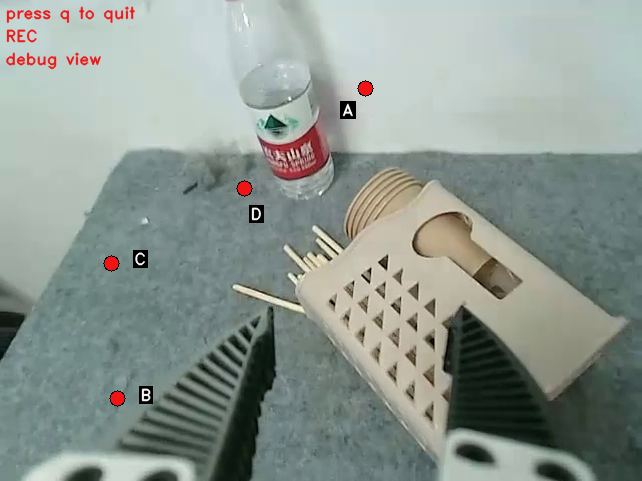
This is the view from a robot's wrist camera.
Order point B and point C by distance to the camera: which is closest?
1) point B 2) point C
1
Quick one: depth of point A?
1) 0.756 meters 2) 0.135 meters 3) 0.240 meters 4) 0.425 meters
4
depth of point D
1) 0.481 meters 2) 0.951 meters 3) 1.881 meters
1
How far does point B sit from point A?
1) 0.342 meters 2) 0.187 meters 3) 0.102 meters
1
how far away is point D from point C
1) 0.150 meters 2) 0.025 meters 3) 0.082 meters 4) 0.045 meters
1
